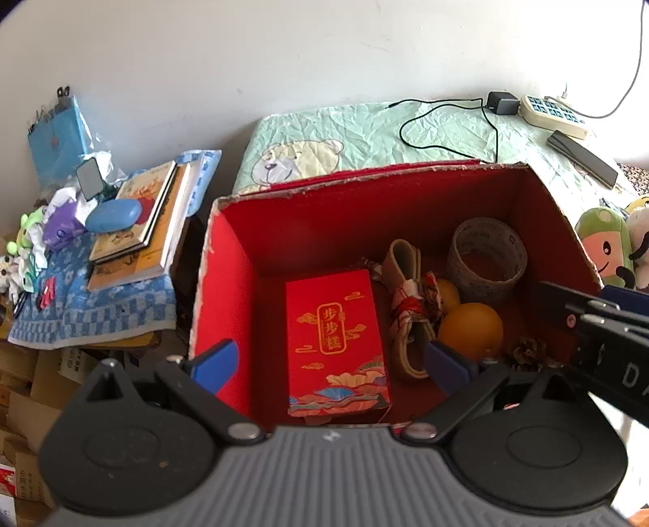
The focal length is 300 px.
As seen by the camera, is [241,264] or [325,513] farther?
[241,264]

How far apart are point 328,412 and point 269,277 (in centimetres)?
17.6

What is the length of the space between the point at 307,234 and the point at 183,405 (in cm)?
23.0

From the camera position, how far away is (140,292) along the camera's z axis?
367mm

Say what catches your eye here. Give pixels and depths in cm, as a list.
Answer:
- orange ball (470, 328): 21.7 cm
- blue case (114, 215): 39.7 cm
- small red packet box (336, 341): 24.9 cm
- open red cardboard box (231, 260): 25.8 cm
- patterned cloth (409, 308): 25.2 cm
- pine cone (531, 353): 21.5 cm

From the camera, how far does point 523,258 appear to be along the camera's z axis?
10.06 inches

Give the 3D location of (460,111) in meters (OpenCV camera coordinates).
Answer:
(0.255, -0.318, 0.510)

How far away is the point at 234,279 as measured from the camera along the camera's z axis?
0.258 m

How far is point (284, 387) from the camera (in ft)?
0.884

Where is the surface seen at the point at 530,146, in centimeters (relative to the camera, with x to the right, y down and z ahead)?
(35.9, -22.6, 43.5)

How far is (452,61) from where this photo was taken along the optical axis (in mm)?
470

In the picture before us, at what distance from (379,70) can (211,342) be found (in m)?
0.567

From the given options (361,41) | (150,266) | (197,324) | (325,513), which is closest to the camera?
(325,513)

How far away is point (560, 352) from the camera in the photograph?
0.661 feet

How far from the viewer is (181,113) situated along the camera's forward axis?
0.542 m

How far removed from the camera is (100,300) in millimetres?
378

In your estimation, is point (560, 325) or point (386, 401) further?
point (386, 401)

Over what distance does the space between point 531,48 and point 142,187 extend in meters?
0.846
